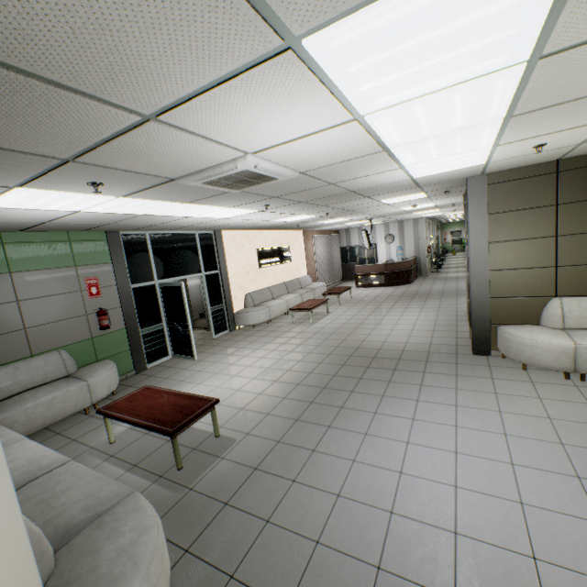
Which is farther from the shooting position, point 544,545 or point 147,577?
point 544,545

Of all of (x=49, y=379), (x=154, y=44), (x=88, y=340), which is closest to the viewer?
(x=154, y=44)

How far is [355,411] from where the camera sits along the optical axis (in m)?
4.25

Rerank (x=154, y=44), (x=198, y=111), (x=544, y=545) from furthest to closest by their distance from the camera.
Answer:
(x=544, y=545) > (x=198, y=111) > (x=154, y=44)

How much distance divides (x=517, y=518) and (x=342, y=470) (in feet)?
4.99

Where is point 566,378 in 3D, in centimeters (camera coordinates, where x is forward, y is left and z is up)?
(440, -409, -127)

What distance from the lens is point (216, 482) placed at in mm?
3215

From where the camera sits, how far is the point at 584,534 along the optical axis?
7.37ft

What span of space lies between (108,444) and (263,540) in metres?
2.91

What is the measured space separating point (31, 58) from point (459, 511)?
4.03m

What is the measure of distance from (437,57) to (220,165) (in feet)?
6.36

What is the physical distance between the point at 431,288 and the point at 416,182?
8833 millimetres

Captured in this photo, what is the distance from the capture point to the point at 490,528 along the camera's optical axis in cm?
237

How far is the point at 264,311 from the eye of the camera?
9.88 m

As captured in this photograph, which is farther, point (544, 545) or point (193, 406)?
point (193, 406)

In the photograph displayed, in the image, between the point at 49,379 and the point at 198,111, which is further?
the point at 49,379

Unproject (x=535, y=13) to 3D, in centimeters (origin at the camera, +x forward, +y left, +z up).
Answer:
(128, -105, 122)

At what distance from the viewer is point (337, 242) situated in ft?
59.9

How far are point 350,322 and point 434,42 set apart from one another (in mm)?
7992

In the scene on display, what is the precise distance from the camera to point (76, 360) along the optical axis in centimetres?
581

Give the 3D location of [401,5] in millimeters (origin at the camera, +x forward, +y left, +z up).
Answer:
(1142, -419, 1122)

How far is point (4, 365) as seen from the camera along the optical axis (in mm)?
4891

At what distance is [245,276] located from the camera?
10430 mm
